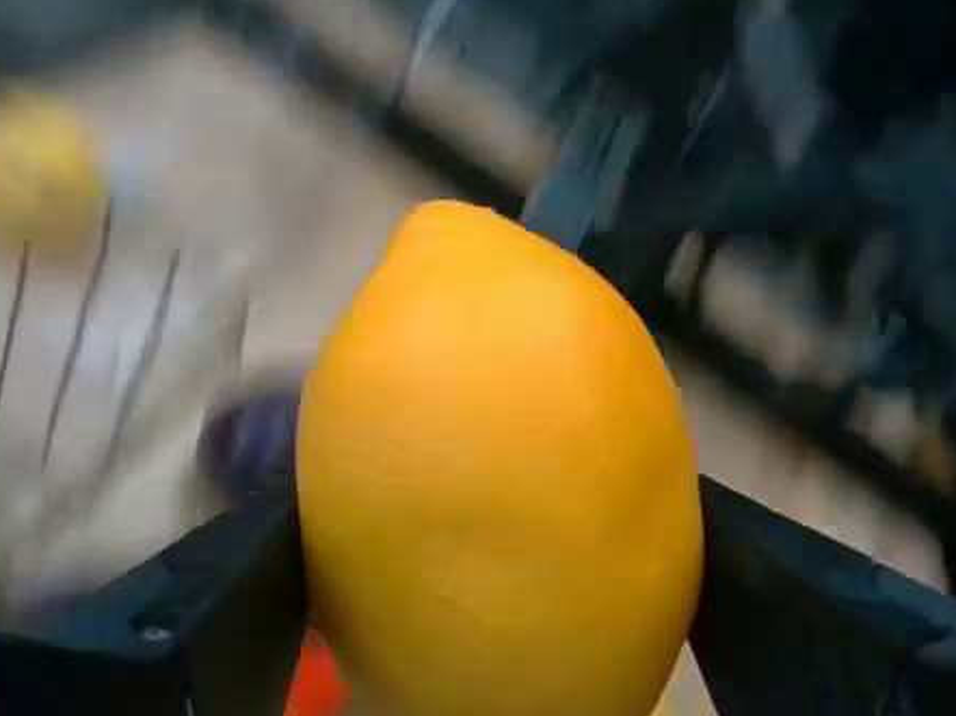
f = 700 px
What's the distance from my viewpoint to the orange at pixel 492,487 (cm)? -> 7.8 cm
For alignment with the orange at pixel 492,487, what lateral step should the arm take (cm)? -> left by 0.3 cm
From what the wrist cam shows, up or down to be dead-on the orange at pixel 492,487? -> up
